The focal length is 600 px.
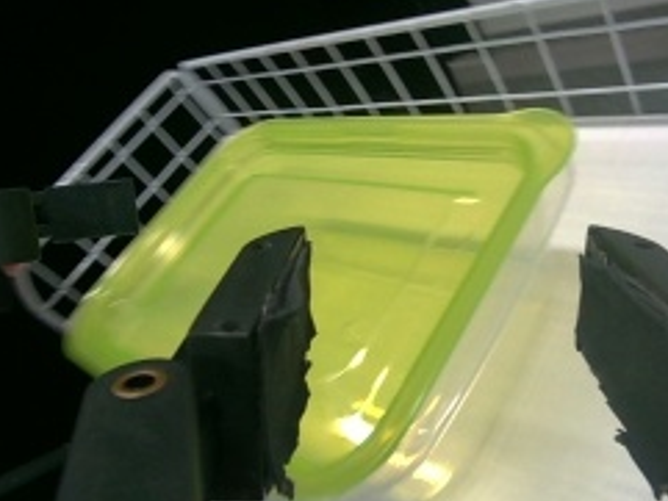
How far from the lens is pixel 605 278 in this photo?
92 millimetres

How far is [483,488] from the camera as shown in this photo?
350 mm

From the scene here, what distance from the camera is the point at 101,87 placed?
0.943 meters

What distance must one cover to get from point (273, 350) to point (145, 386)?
17mm

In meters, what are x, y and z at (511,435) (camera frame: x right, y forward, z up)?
(0.108, 0.360, -0.113)

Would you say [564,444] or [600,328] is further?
[564,444]

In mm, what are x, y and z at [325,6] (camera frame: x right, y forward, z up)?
(-13, 1053, 427)

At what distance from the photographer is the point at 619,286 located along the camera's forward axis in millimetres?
87

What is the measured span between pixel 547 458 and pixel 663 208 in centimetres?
18.2

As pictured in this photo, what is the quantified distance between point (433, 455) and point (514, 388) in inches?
2.62

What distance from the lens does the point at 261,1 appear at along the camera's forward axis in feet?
3.292

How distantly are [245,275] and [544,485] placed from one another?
301 millimetres

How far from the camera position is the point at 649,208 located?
1.276ft

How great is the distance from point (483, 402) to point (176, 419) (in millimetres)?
348

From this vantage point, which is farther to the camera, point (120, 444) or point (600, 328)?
point (600, 328)

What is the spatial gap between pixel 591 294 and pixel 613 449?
0.269 meters

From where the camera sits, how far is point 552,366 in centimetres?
37.2

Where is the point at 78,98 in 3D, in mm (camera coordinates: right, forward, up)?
(-377, 935, 228)

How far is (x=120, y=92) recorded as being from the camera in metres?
0.957

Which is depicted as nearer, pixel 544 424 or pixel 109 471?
pixel 109 471

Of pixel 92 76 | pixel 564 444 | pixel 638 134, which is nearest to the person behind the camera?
pixel 564 444

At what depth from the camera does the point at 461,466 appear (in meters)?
0.366

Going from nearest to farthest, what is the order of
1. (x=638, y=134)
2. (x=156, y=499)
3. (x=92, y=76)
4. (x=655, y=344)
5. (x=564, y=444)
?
(x=156, y=499), (x=655, y=344), (x=564, y=444), (x=638, y=134), (x=92, y=76)
